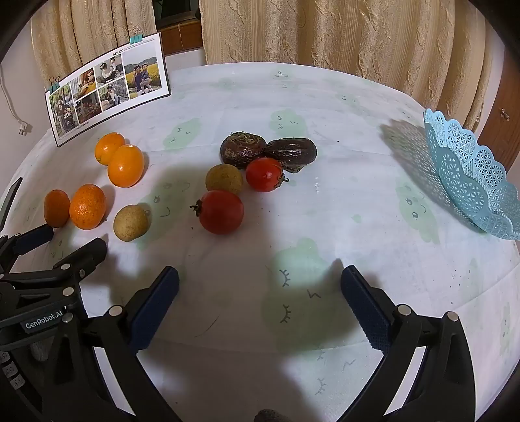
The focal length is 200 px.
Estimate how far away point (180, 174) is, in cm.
16.8
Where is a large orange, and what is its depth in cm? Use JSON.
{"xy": [127, 163], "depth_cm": 14.3}
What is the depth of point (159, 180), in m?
0.164
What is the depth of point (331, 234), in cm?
12.8
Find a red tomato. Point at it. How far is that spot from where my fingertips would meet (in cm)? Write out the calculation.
Where the fingertips would meet: at (259, 267), depth ≈ 12.9 cm
Red tomato: at (219, 210), depth ≈ 11.7 cm
Ahead = object depth − fingertip depth = 11.7 − 12.9 = -1.2 cm
Right of the fingertips ≈ -2.4 cm
Down from the fingertips ≈ -3.8 cm
Distance = √(ahead² + right² + down²) = √((-1.2)² + (-2.4)² + (-3.8)²) = 4.7 cm
